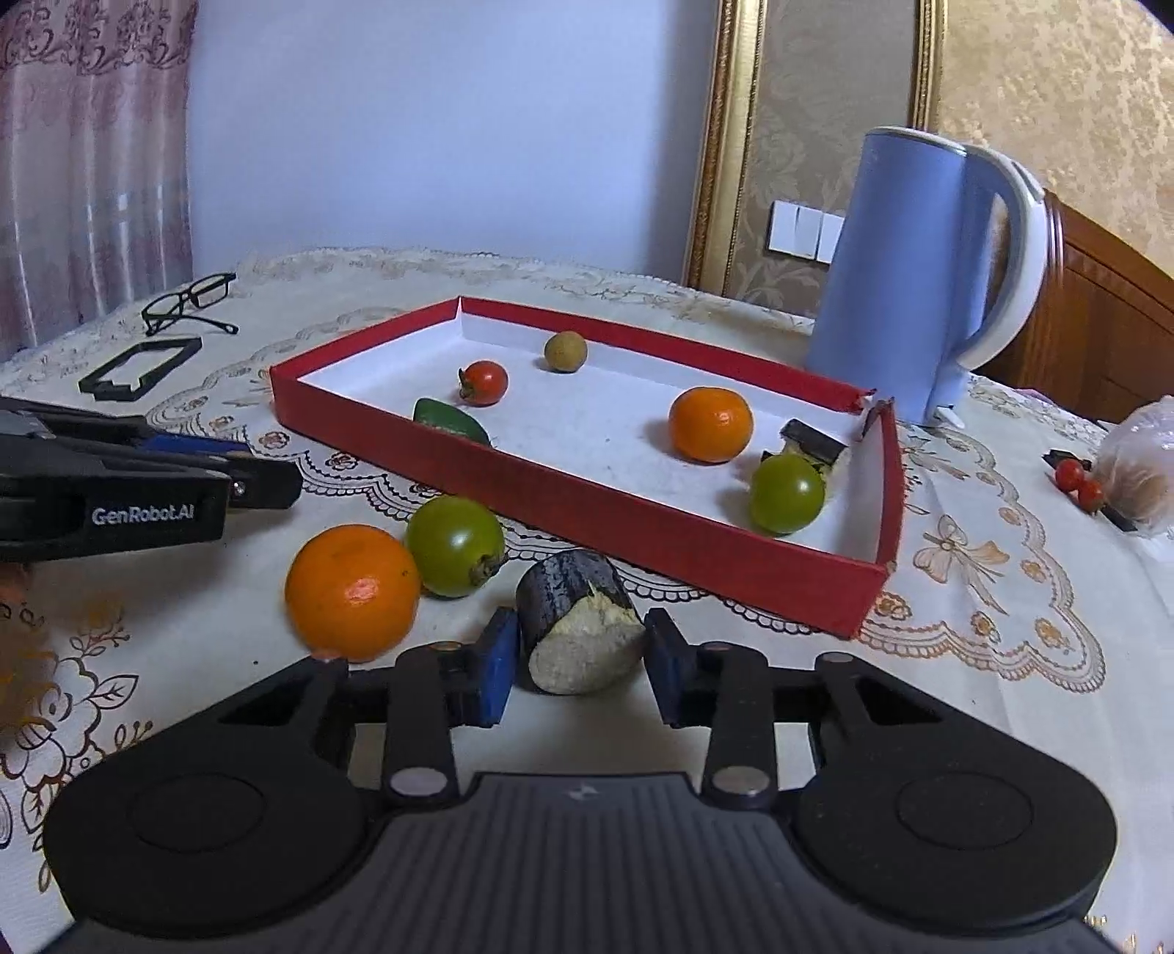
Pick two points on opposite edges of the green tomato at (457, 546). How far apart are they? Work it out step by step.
Actual size ≈ 3.4 cm
Opposite edges: (435, 497), (476, 587)
Size in pixels = √((476 - 435)² + (587 - 497)²) = 99 px
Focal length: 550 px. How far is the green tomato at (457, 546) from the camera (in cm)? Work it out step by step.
Depth = focal length × actual size / size in pixels = 550 × 3.4 / 99 = 18.9 cm
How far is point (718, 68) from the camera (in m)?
0.681
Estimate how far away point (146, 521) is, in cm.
10.1
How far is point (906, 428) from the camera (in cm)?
36.7
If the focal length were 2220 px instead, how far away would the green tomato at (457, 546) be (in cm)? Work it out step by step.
Depth = focal length × actual size / size in pixels = 2220 × 3.4 / 99 = 76.2 cm
